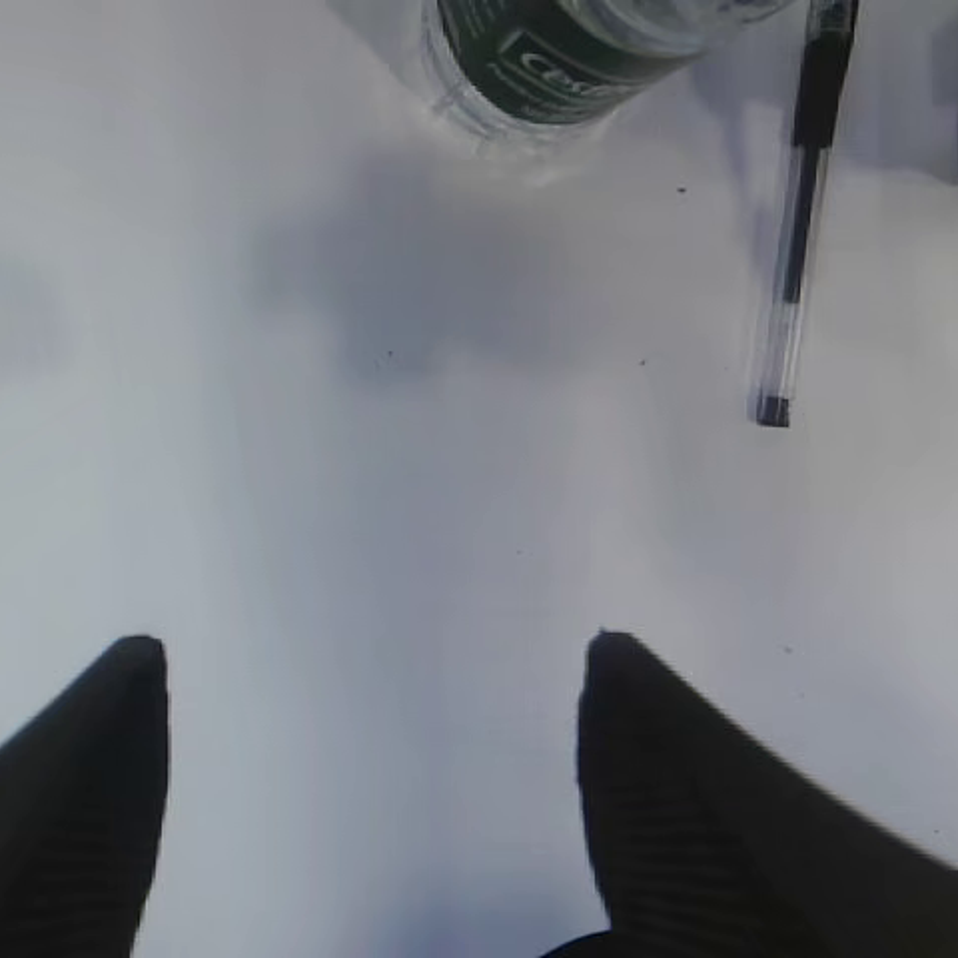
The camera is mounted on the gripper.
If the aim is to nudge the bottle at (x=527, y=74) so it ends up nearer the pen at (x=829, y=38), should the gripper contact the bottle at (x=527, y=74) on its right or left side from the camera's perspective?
left
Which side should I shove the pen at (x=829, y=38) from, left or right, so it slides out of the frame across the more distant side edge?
right
